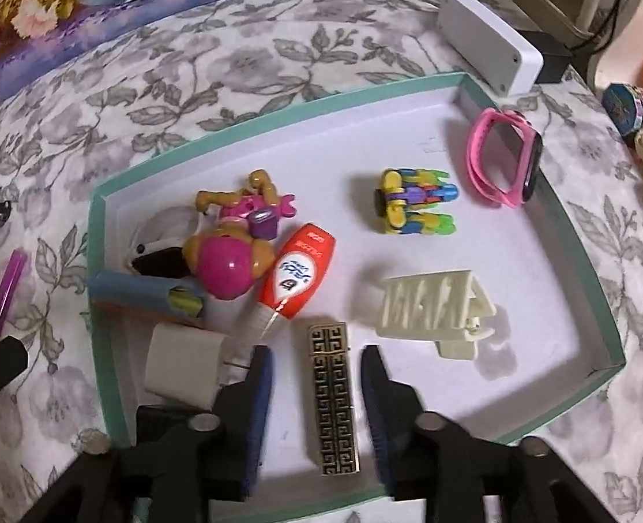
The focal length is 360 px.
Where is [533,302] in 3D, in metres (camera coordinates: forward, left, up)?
(0.189, -0.131, -0.025)

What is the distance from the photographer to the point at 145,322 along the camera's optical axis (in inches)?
8.10

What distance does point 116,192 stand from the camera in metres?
0.225

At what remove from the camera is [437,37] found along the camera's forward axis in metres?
0.283

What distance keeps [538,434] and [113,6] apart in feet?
1.984

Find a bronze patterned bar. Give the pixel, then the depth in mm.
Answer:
(335, 400), 167 mm

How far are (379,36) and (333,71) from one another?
67mm

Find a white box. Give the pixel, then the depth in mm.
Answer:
(488, 42), 233 mm

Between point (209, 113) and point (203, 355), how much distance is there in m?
0.199

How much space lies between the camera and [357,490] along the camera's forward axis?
160 mm

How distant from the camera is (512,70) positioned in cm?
22.2

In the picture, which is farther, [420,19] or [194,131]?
[420,19]

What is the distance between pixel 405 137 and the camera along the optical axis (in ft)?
0.778

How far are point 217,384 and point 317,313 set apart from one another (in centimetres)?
6.8

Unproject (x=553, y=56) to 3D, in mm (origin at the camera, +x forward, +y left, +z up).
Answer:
(225, -207, 182)

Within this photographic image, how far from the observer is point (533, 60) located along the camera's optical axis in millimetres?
210

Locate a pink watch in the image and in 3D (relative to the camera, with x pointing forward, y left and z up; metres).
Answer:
(505,157), at (0.216, -0.129, 0.072)

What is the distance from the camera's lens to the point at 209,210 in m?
0.213

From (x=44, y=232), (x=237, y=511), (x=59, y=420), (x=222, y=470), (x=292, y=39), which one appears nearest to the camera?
(x=222, y=470)

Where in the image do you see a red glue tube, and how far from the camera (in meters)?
(297, 273), 0.187 meters

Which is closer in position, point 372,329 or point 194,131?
point 372,329
